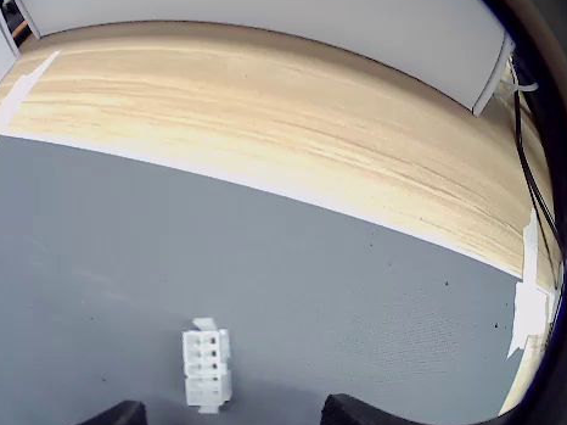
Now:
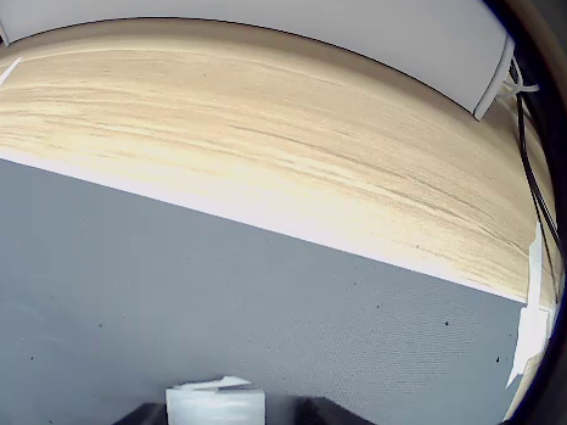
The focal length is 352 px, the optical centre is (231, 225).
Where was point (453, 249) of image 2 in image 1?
[451, 223]
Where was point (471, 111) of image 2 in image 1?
[470, 108]
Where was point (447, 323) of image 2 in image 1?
[447, 285]
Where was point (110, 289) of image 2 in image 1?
[175, 251]
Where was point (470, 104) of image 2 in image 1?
[469, 101]
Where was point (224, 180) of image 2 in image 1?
[268, 163]
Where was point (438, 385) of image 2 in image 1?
[444, 338]
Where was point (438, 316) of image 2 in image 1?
[440, 277]
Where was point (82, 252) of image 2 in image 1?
[148, 222]
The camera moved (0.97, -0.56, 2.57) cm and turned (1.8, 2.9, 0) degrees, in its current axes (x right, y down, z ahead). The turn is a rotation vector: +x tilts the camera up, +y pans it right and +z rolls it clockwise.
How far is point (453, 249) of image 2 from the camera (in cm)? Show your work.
Match in image 1: (451, 223)
Lens distortion: too large to triangulate
Depth ≈ 9.5 cm
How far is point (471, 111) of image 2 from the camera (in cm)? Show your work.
Match in image 1: (470, 108)
Lens distortion: too large to triangulate
Depth ≈ 11.7 cm
